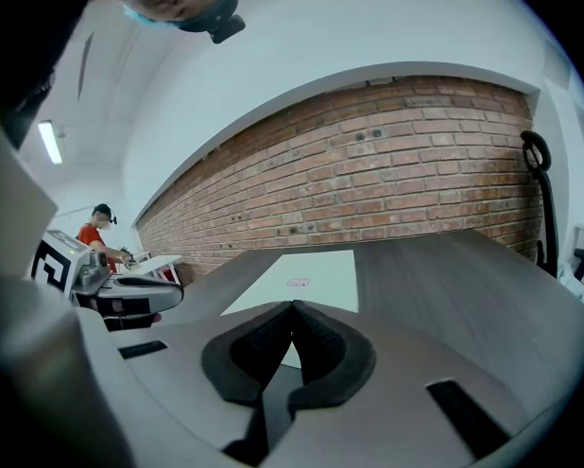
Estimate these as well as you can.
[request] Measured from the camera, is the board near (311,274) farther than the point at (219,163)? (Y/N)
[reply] N
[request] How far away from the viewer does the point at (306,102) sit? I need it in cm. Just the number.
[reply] 50.6
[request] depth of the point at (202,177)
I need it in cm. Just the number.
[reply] 89.8
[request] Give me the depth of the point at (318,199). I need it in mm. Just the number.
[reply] 626
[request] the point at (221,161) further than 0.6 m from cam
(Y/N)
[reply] Y
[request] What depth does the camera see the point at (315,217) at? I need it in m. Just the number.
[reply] 0.658
